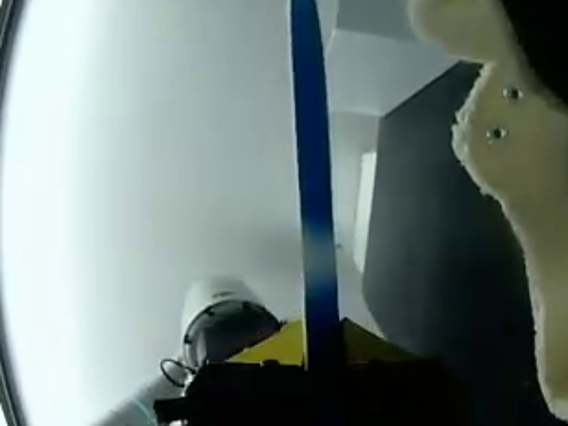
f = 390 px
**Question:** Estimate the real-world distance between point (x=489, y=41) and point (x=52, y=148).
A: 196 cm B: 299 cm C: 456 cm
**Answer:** A

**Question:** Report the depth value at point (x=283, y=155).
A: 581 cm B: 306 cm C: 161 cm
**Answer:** C

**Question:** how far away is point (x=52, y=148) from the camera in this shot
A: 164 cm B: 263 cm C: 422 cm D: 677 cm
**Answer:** A

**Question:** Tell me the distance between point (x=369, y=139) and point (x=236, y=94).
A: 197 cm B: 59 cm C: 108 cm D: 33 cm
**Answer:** B

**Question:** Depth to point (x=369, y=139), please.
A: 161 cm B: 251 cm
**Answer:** A

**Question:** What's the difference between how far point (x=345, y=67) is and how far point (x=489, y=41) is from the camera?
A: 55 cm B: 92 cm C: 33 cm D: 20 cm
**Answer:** C

